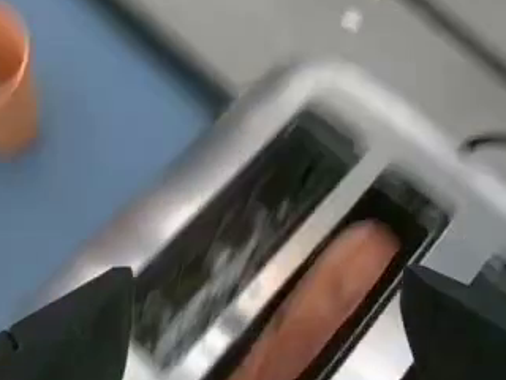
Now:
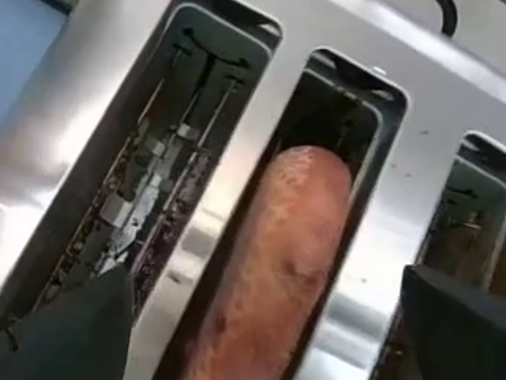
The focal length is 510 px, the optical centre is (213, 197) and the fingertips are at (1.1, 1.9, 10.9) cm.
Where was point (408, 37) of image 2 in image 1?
[467, 176]
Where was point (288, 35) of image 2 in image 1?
[368, 158]
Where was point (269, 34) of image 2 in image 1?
[355, 154]
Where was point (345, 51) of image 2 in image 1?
[409, 176]
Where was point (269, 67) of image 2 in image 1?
[349, 176]
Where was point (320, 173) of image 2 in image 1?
[370, 245]
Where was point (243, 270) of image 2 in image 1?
[304, 289]
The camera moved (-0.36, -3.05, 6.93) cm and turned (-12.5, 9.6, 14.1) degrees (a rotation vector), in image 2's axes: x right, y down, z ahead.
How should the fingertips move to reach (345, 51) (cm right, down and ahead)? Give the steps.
Same point in image 1: (409, 176)
Lens distortion: small
Without the rotation = (409, 176) rotated by (12.5, -9.6, -14.1) degrees = (298, 29)
Disparity in x = 298 - 345 = -47 px
Pixels from centre = 298 - 213 = 85 px
Depth = (focal length * move right - pixels from centre * move ahead) / disparity = (510 * (-0.36) - 85 * 6.93) / (-47) = (-183.6 - 589.05) / (-47) = -772.65 / (-47) = 16.4 cm
Right of the camera = (x - centre x) * depth / focal length = (345 - 213) * 16.4 / 510 = 4.2 cm
Down from the camera = (y - centre y) * depth / focal length = (51 - 197) * 16.4 / 510 = -4.7 cm
From the fingertips = (right, down, depth) - fingertips = (4.2, -4.7, 16.4) - (1.1, 1.9, 10.9) = (3.1, -6.6, 5.5) cm
Between the fingers? no
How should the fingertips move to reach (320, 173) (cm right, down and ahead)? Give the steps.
Same point in image 1: (370, 245)
Lens distortion: small
Without the rotation = (370, 245) rotated by (12.5, -9.6, -14.1) degrees = (275, 106)
Disparity in y = 106 - 173 = -67 px
Pixels from centre = 106 - 197 = -91 px
Depth = (focal length * move down - pixels from centre * move ahead) / disparity = (510 * (-3.05) - (-91) * 6.93) / (-67) = (-1555.5 - (-630.63)) / (-67) = -924.87 / (-67) = 13.8 cm
Right of the camera = (x - centre x) * depth / focal length = (320 - 213) * 13.8 / 510 = 2.9 cm
Down from the camera = (y - centre y) * depth / focal length = (173 - 197) * 13.8 / 510 = -0.6 cm
From the fingertips = (right, down, depth) - fingertips = (2.9, -0.6, 13.8) - (1.1, 1.9, 10.9) = (1.8, -2.5, 2.9) cm
Between the fingers? no
